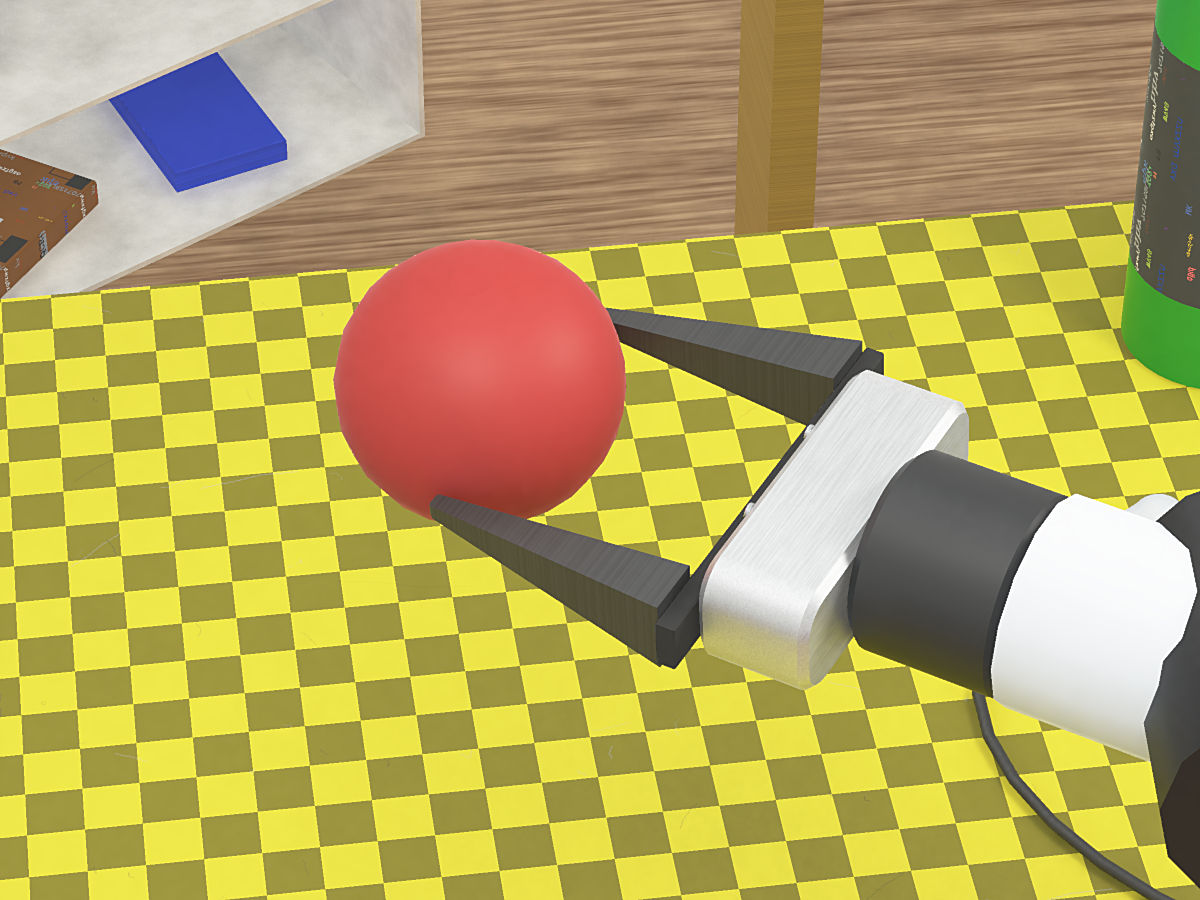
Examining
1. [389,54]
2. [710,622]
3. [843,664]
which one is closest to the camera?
[710,622]

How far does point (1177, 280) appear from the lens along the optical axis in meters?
1.560

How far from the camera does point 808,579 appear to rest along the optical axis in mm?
1026

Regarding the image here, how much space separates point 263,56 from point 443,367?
231.4 cm

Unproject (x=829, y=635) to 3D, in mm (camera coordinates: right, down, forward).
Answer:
(60, 49, 1037)

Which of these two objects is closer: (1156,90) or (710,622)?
(710,622)

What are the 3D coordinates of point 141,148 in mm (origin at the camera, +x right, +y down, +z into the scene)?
(-376, -247, 3245)

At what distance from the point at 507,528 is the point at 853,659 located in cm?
42.9

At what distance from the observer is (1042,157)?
10.651 feet

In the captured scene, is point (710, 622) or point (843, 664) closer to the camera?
point (710, 622)

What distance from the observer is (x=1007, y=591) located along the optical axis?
3.335 ft

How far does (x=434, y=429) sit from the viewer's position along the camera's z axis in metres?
1.068

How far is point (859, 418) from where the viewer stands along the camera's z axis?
3.508 feet

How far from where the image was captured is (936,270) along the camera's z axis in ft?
5.407

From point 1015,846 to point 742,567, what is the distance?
15.66 inches

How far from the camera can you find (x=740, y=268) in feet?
5.410

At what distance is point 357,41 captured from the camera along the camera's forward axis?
3281 millimetres

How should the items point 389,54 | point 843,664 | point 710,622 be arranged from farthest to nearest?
point 389,54, point 843,664, point 710,622

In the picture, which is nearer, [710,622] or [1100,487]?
[710,622]

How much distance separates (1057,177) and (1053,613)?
7.373 ft

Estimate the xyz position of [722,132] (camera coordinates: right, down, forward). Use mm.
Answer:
(101, -263, 3272)

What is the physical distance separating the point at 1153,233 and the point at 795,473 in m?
0.538

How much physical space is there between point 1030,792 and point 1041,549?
0.408m
